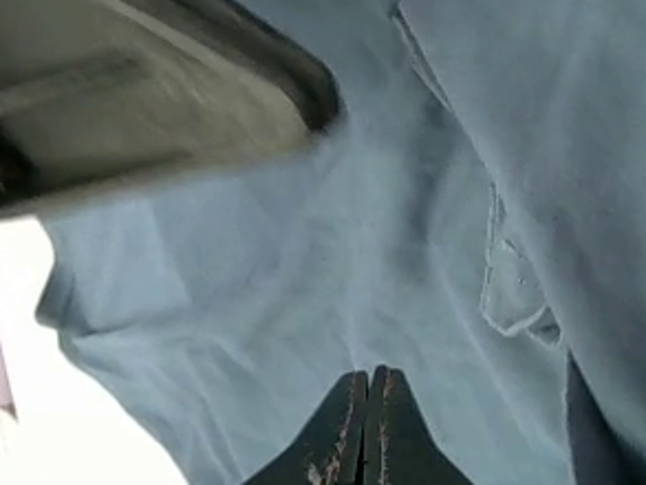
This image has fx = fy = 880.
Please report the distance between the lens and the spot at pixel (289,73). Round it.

Roughly 6 in.

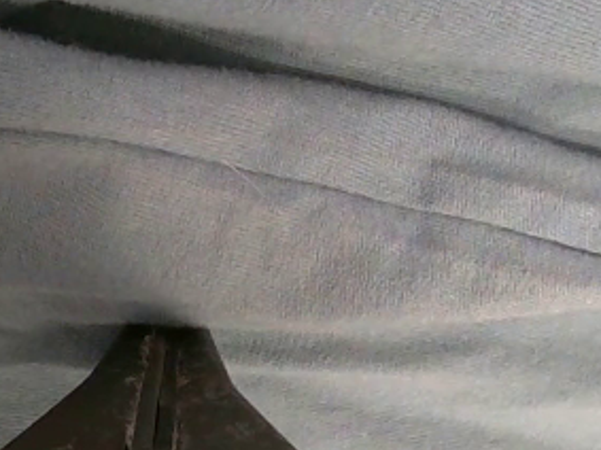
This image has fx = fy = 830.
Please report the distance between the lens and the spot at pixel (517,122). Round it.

Roughly 6 in.

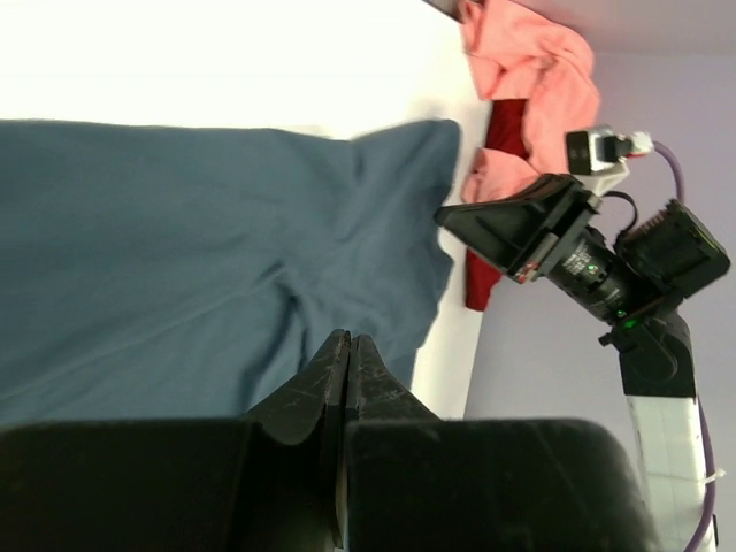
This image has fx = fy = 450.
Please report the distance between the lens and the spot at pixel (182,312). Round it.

Roughly 10 in.

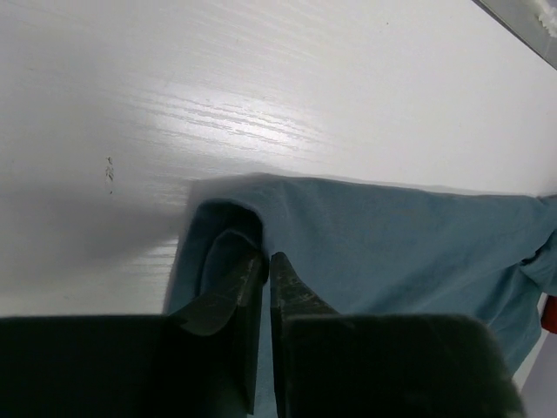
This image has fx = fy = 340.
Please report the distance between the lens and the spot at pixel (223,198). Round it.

Roughly 6 in.

